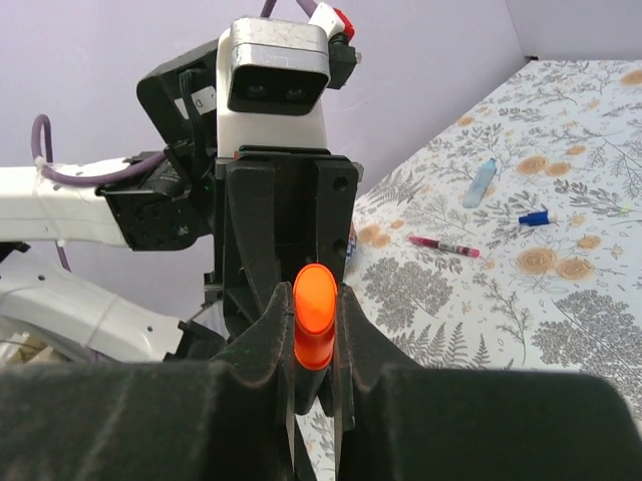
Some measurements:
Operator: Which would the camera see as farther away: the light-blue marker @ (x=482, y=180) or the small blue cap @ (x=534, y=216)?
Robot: light-blue marker
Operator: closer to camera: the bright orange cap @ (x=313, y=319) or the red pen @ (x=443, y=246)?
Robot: bright orange cap
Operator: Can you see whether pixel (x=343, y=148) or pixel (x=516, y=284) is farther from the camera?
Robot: pixel (x=343, y=148)
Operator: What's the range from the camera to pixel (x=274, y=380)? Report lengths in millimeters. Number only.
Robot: 66
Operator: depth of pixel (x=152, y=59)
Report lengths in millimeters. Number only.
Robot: 603
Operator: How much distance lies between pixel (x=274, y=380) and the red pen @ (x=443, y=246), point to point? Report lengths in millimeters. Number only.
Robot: 501
